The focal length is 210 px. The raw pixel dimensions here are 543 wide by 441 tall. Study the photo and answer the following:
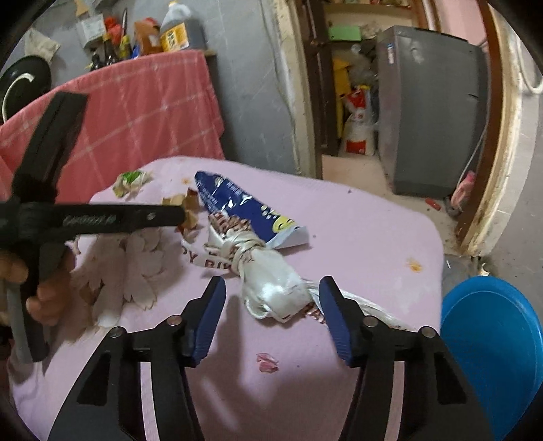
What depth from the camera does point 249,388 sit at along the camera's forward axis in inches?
3.40

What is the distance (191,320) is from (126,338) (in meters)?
0.029

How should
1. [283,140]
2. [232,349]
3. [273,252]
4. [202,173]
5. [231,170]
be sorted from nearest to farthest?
[232,349] → [273,252] → [202,173] → [231,170] → [283,140]

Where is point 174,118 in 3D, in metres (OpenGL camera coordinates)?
(-0.222, 0.253, -0.408)

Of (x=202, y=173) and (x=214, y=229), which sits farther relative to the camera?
(x=202, y=173)

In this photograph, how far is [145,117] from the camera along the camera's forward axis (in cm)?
33.4

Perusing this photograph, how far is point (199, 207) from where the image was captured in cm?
21.2

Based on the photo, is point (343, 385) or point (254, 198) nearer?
point (343, 385)

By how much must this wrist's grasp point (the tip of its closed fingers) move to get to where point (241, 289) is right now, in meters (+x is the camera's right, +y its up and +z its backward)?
(-0.020, -0.007, -0.008)

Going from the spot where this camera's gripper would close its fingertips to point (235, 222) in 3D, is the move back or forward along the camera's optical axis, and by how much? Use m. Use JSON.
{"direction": "forward", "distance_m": 0.022}

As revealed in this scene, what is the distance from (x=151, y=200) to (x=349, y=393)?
0.265 m

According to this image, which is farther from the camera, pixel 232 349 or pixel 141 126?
pixel 141 126

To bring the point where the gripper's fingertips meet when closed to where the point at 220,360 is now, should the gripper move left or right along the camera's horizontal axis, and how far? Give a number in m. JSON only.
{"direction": "left", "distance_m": 0.029}

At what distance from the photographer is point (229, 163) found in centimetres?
28.3

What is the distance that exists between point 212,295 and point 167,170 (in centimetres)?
24.1

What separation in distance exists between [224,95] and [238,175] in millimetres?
469

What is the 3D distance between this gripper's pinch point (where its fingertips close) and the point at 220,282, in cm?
3.6

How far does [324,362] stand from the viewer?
95 mm

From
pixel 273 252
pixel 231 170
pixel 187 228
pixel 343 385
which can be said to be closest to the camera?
pixel 343 385

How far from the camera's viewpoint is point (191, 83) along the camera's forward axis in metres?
0.417

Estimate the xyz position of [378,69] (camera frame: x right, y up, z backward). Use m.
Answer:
(0.634, 0.908, -0.828)

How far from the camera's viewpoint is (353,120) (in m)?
1.193

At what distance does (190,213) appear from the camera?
190 millimetres

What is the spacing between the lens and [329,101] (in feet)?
3.639

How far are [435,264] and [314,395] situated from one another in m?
0.145

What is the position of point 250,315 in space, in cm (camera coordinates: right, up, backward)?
(-1.1, -5.6, -12.1)

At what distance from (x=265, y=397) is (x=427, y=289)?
13.3 cm
